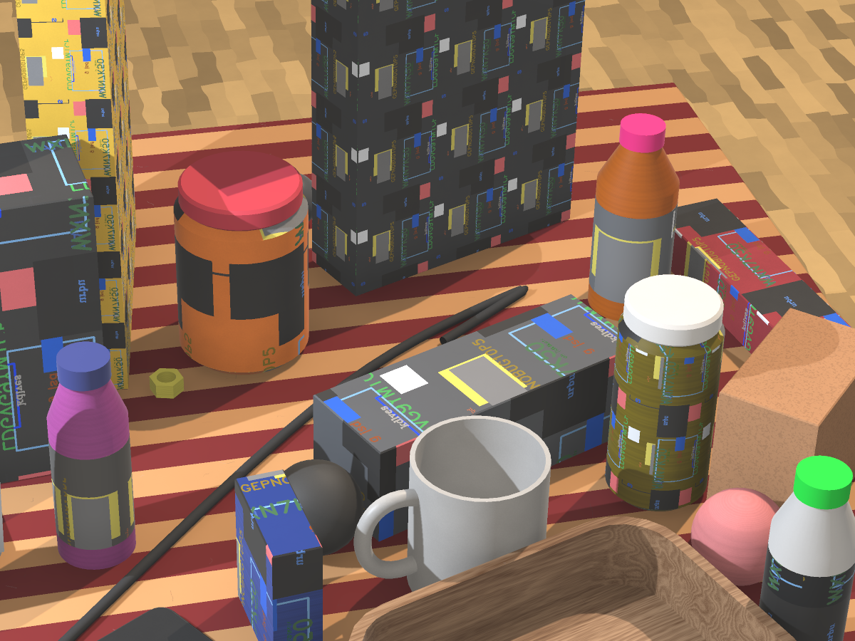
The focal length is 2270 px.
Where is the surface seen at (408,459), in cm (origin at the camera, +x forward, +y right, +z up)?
(133.0, -1.1, -8.2)

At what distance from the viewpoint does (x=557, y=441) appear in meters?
1.407

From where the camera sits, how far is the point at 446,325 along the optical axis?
1535mm

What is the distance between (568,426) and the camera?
1406 millimetres

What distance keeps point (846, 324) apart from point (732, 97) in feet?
6.480

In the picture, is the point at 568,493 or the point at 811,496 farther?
the point at 568,493

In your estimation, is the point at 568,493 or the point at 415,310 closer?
the point at 568,493

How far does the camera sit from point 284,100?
3.388 meters

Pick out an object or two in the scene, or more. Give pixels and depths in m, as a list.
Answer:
- box (473,376): 1.379 m
- ball (734,533): 1.291 m

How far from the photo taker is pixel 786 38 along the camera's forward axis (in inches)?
141.70

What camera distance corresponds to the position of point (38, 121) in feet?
4.452

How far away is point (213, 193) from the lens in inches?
56.50

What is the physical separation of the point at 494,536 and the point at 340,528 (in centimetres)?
10.0

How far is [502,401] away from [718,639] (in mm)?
197

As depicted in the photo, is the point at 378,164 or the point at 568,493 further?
the point at 378,164

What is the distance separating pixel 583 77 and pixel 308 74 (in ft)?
1.380

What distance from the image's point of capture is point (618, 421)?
4.450ft

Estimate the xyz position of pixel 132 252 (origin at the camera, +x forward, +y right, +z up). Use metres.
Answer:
(1.577, -0.205, 0.047)
